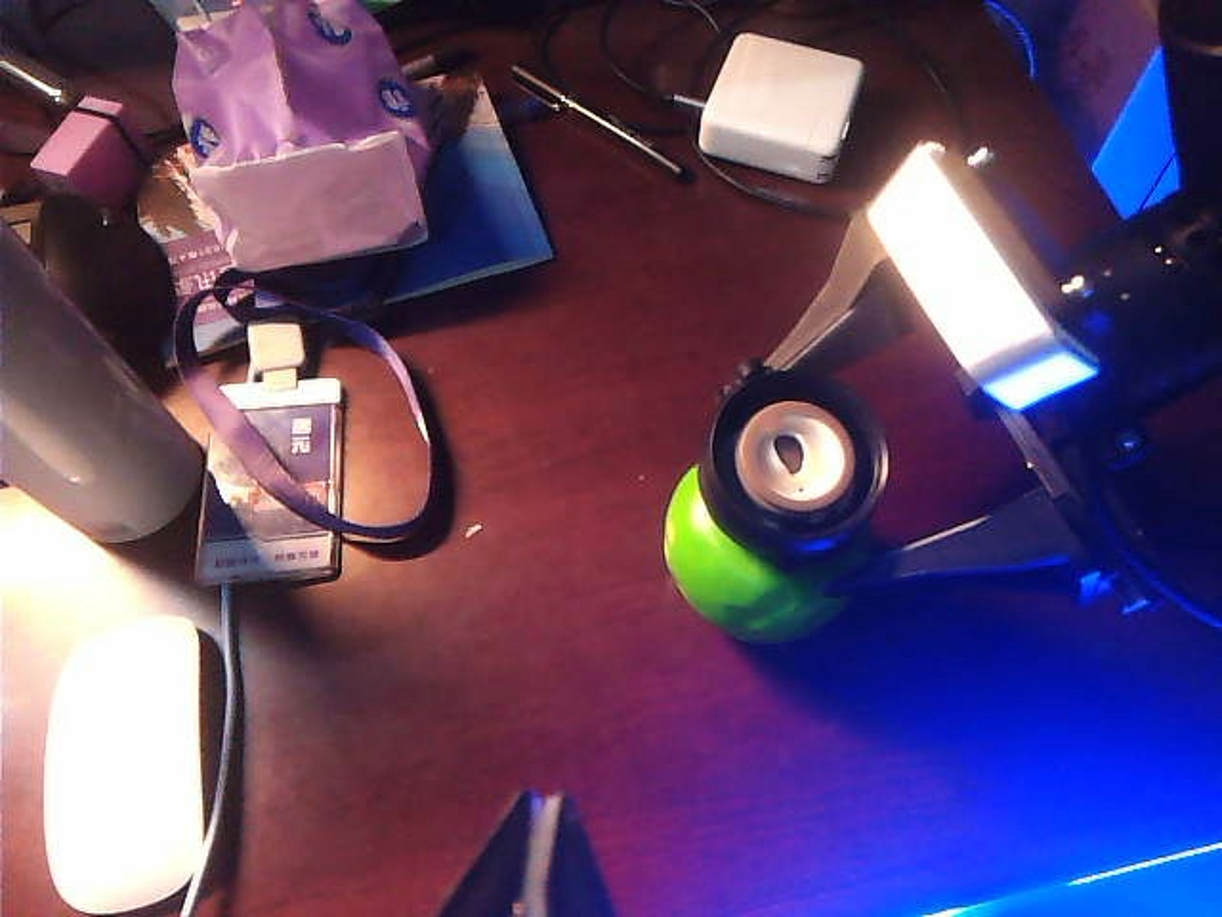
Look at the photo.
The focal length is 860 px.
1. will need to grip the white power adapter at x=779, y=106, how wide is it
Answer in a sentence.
To grasp the white power adapter at x=779, y=106, the gripper must open about 3.1 in.
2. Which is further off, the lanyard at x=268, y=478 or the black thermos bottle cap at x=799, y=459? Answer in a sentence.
Of the lanyard at x=268, y=478 and the black thermos bottle cap at x=799, y=459, the camera is farther from the lanyard.
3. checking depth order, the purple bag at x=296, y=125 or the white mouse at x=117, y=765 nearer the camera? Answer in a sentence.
Looking at the purple bag at x=296, y=125 and the white mouse at x=117, y=765, the camera sits closer to the white mouse.
